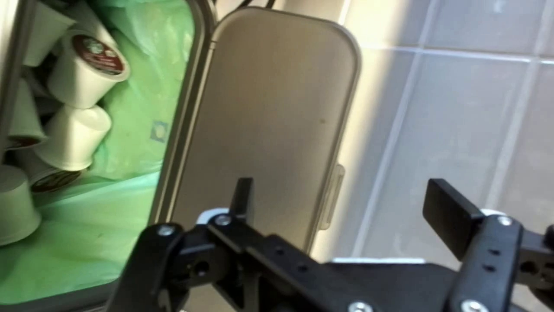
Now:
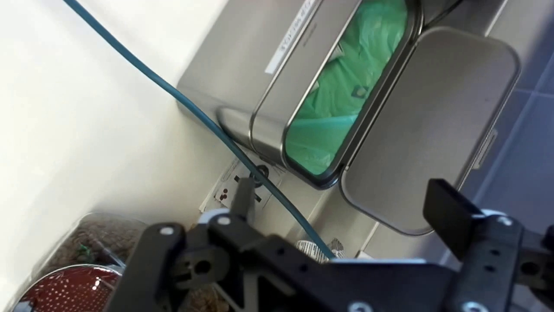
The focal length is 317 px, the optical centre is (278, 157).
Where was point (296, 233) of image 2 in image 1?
hidden
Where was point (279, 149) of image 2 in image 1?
out of view
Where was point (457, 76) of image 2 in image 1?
[278, 88]
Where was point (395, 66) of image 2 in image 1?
[191, 85]
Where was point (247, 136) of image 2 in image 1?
out of view
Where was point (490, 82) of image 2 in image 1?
[323, 90]
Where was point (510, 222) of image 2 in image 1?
on the gripper
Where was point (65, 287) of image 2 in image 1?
out of view
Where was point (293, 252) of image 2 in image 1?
on the gripper
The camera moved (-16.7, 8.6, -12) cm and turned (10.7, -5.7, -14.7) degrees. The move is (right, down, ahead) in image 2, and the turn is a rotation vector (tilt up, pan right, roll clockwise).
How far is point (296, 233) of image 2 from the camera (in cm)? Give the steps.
In image 1: hidden, so can't triangulate
Estimated depth: about 53.4 cm
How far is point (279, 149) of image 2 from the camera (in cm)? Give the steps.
In image 1: out of view, so can't triangulate
Estimated depth: about 28.8 cm
